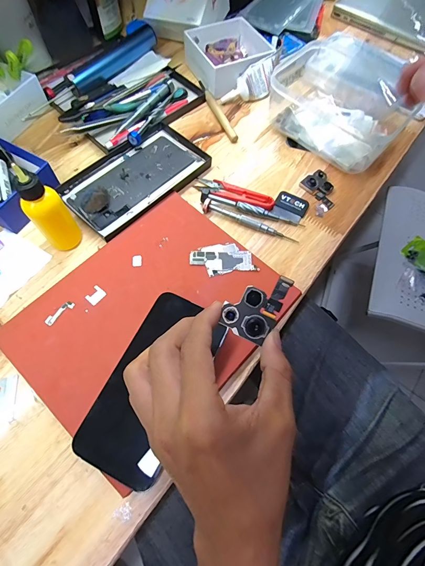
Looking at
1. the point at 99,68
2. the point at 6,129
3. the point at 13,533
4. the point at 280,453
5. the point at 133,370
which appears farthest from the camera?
the point at 99,68

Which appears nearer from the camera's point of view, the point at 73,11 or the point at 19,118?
the point at 19,118

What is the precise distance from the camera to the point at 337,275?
3.706ft

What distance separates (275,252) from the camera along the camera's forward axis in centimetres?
36.0

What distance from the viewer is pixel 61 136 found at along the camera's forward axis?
1.363 feet

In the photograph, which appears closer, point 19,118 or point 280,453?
point 280,453

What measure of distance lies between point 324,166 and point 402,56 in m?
0.30

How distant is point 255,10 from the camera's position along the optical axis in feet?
1.73

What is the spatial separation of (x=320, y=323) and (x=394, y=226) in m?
0.42

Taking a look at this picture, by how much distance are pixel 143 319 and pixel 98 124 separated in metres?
0.28

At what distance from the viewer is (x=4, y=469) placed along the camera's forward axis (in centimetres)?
25.8

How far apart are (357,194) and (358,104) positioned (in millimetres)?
167

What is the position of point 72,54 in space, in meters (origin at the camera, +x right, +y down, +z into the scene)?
(-0.219, -0.357, 0.482)

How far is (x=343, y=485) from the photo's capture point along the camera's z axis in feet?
1.22

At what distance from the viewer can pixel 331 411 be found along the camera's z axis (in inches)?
17.20

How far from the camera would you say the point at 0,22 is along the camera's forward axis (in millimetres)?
387

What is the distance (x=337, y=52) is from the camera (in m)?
0.49

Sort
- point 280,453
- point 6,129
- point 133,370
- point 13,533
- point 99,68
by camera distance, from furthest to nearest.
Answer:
point 99,68
point 6,129
point 13,533
point 133,370
point 280,453

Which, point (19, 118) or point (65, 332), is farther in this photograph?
point (19, 118)

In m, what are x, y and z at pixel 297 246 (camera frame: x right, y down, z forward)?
(0.100, -0.043, 0.362)

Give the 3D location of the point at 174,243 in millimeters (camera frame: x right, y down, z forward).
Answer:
(-43, -44, 349)

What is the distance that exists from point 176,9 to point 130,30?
75mm

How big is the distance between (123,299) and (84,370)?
3.01 inches
